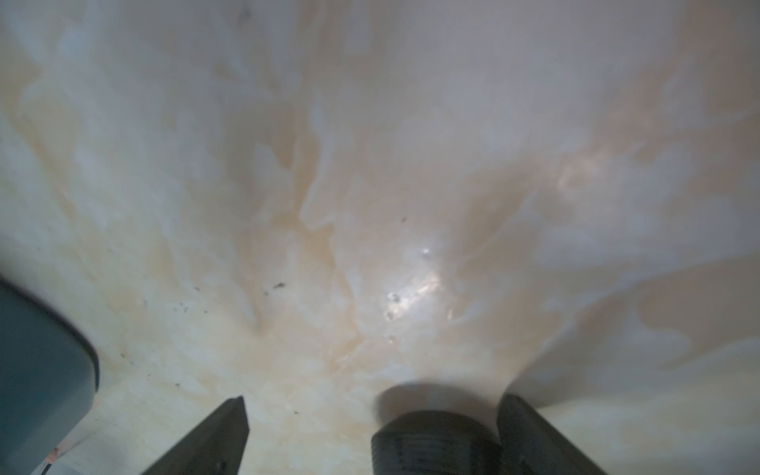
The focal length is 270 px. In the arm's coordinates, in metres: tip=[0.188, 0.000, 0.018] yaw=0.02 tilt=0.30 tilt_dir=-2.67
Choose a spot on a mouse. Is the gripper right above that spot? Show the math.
Mouse: at (436, 439)
Going straight down, the gripper lands at: (383, 377)
Offset right in the picture ~ 0.023 m
Offset up in the picture ~ -0.011 m
Picture right, in the arm's axes = (cos(yaw), sin(yaw)) = (cos(0.02), sin(0.02)) = (1.000, 0.020)
Picture up, in the arm's axes = (-sin(yaw), cos(yaw)) = (-0.020, 1.000)
Move = offset right * picture right + offset up * picture up = 0.023 * (1.000, 0.020) + (-0.011) * (-0.020, 1.000) = (0.023, -0.011) m
New position = tip + move = (0.188, 0.000) + (0.023, -0.011) = (0.211, -0.011) m
Length of the move = sqrt(0.023**2 + (-0.011)**2) = 0.025 m
Lined up (within 0.02 m)? 0.025 >= 0.02, so no
